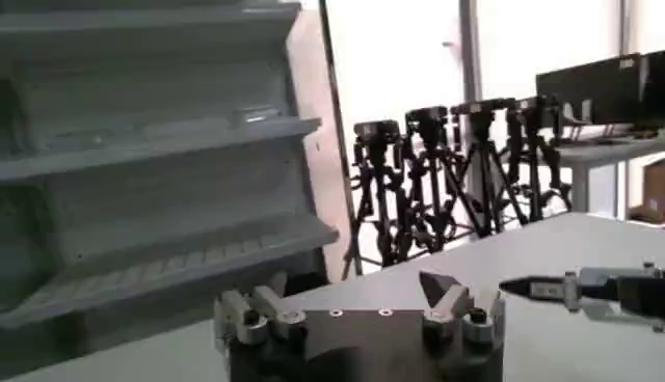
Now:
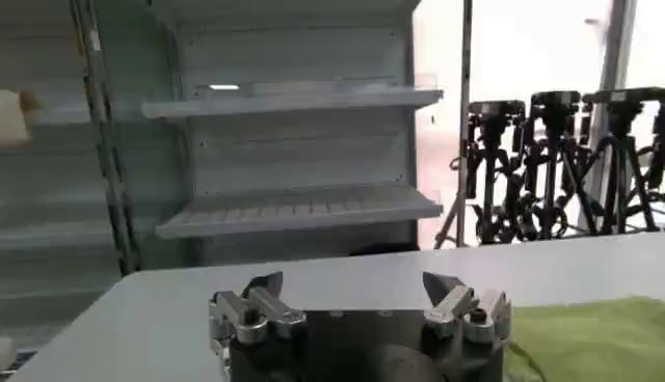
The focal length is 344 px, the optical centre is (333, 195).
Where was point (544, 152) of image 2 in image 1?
[426, 163]
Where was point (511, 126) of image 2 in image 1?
[391, 143]
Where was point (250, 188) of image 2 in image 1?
[135, 242]
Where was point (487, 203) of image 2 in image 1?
[384, 218]
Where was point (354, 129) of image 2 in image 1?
[244, 163]
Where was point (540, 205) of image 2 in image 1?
[430, 211]
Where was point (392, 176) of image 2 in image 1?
[289, 207]
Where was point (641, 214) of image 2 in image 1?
[510, 206]
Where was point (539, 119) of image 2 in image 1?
[416, 134]
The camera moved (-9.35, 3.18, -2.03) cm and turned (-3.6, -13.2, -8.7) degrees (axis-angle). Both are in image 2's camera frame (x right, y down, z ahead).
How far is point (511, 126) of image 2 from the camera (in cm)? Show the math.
Match in image 1: (391, 143)
Lens distortion: small
Without the rotation = (391, 143) rotated by (3.6, 13.2, 8.7) degrees = (488, 133)
Shift in x = 488 − 511 = -23 px
Pixels from centre = 488 − 333 = 155 px
Depth = (focal length × move right − pixels from centre × move ahead) / shift = (344 × (-9.35) − 155 × (-2.03)) / (-23) = (-3216.4 − (-314.65)) / (-23) = -2901.75 / (-23) = 126.2 cm
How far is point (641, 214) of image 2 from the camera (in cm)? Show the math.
Match in image 1: (510, 206)
Lens distortion: small
Without the rotation = (510, 206) rotated by (3.6, 13.2, 8.7) degrees = (622, 222)
Shift in x = 622 − 641 = -19 px
Pixels from centre = 622 − 333 = 289 px
Depth = (focal length × move right − pixels from centre × move ahead) / shift = (344 × (-9.35) − 289 × (-2.03)) / (-19) = (-3216.4 − (-586.67)) / (-19) = -2629.73 / (-19) = 138.4 cm
